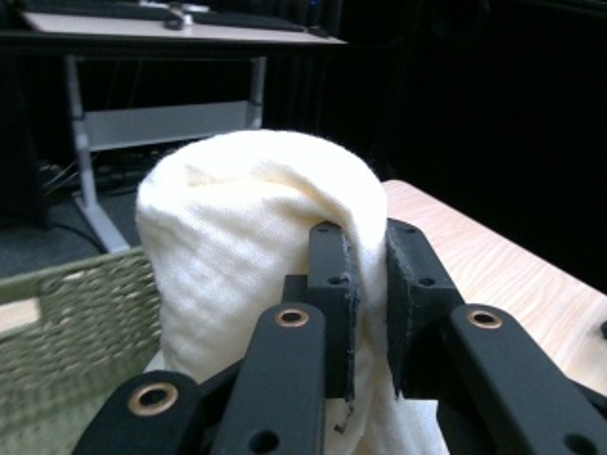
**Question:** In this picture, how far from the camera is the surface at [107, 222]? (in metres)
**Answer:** ~1.675 metres

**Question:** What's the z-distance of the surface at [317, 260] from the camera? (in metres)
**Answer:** ~0.087 metres

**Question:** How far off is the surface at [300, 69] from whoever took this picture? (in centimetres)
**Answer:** ~228.7 centimetres

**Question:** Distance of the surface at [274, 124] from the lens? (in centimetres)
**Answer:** ~241.3 centimetres

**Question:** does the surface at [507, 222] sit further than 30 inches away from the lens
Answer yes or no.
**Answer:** Yes

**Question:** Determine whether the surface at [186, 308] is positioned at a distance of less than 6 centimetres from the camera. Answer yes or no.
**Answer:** No

